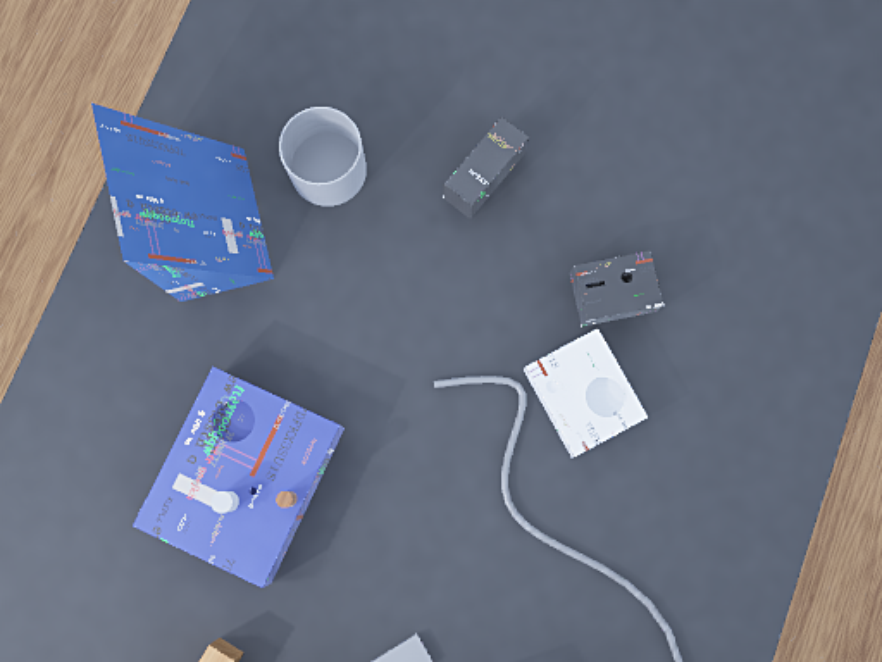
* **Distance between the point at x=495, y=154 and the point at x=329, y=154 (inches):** 6.6
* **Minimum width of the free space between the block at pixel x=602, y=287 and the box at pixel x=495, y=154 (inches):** 4.3
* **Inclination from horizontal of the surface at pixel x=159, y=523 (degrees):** 0
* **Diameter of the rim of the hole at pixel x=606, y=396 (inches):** 1.5
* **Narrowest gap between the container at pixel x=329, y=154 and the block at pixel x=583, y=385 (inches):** 9.4
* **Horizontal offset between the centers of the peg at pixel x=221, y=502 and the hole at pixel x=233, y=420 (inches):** 2.8
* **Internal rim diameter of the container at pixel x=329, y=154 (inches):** 2.9
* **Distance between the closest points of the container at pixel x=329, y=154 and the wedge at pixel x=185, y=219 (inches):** 1.5
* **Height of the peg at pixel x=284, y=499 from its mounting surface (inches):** 1.1
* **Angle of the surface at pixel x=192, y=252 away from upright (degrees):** 30
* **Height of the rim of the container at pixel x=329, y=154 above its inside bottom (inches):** 2.3
